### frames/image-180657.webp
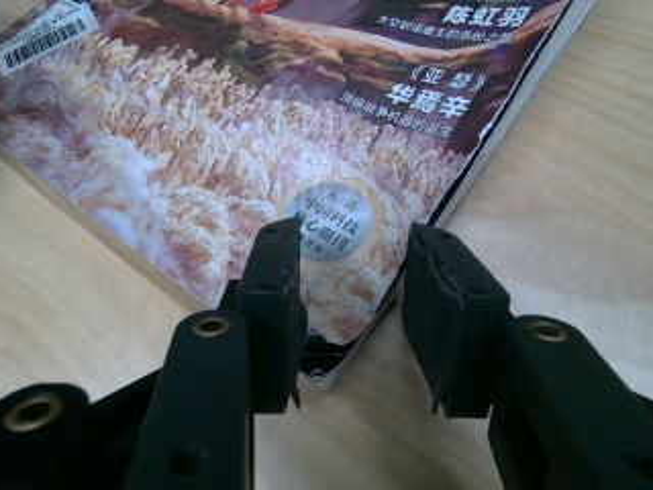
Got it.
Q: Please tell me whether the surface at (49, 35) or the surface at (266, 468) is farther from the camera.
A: the surface at (49, 35)
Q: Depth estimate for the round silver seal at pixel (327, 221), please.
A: 4.6 inches
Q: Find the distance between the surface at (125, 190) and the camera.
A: 5.5 inches
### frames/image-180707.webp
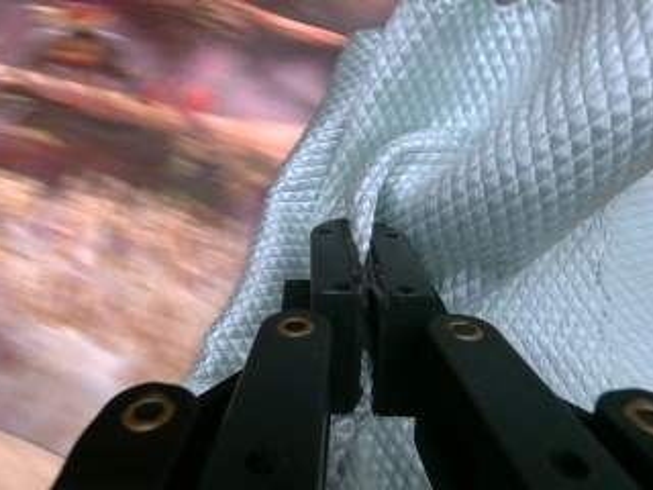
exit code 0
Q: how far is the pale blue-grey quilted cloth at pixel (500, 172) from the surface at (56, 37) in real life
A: 5.5 inches
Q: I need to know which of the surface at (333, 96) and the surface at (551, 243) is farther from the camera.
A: the surface at (333, 96)
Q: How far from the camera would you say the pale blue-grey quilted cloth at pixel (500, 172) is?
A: 3.4 inches
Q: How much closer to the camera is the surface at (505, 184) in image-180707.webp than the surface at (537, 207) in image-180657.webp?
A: 1.4 inches
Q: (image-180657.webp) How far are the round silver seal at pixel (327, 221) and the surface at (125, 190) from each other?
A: 2.7 inches
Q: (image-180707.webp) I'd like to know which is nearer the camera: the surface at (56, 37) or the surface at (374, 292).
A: the surface at (374, 292)
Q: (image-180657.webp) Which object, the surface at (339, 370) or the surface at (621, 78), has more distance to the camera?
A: the surface at (621, 78)
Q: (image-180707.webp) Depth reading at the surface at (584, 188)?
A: 3.3 inches
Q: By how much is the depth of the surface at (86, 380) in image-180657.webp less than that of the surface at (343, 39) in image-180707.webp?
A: 1.2 inches
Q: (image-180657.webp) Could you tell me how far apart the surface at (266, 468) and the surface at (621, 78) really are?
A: 6.0 inches
